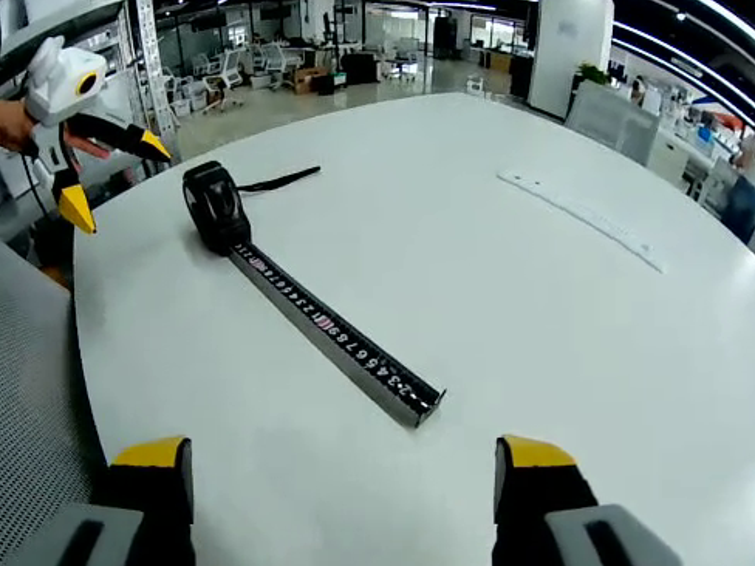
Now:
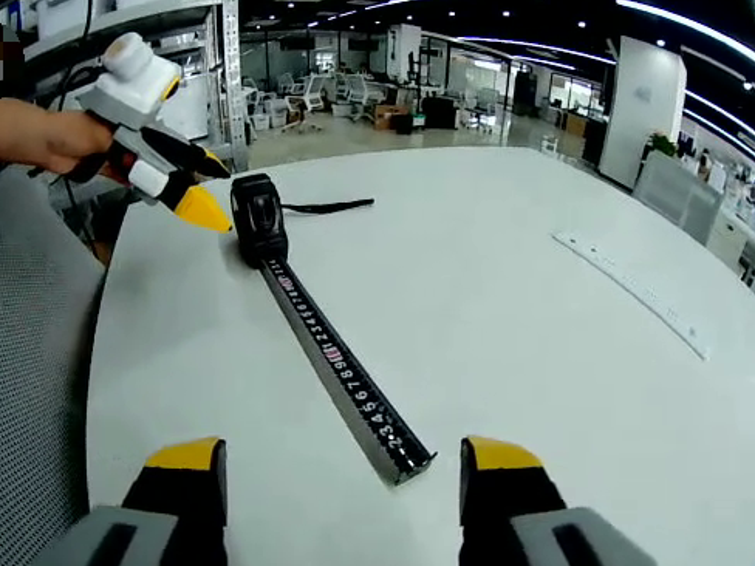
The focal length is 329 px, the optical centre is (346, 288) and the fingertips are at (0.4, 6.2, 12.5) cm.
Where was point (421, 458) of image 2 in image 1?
[432, 398]
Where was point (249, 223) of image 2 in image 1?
[209, 213]
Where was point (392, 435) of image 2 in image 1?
[400, 383]
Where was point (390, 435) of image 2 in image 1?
[399, 384]
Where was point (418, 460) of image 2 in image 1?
[430, 401]
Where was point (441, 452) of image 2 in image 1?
[445, 390]
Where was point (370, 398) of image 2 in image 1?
[371, 355]
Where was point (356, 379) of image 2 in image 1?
[353, 341]
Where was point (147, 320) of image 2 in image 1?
[127, 332]
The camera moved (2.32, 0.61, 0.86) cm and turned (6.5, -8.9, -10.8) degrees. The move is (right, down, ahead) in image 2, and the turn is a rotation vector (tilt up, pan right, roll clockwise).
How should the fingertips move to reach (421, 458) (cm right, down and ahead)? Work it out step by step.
Same point in image 1: (432, 398)
Lens distortion: too large to triangulate
Depth ~ 16.6 cm
Right of the camera ~ 4.3 cm
Down from the camera ~ 9.7 cm
From the fingertips = (right, down, depth) - fingertips = (4.3, 9.7, 16.6) - (0.4, 6.2, 12.5) = (3.9, 3.5, 4.1) cm
Would the fingertips close on that exact spot? no
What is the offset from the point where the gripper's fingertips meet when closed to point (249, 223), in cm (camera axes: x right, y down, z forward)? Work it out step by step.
Same point in image 1: (209, 213)
Lens distortion: too large to triangulate
Depth ~ 31.3 cm
Right of the camera ~ -9.6 cm
Down from the camera ~ -6.4 cm
From the fingertips = (right, down, depth) - fingertips = (-9.6, -6.4, 31.3) - (0.4, 6.2, 12.5) = (-10.0, -12.6, 18.8) cm
Would the fingertips close on that exact spot? no
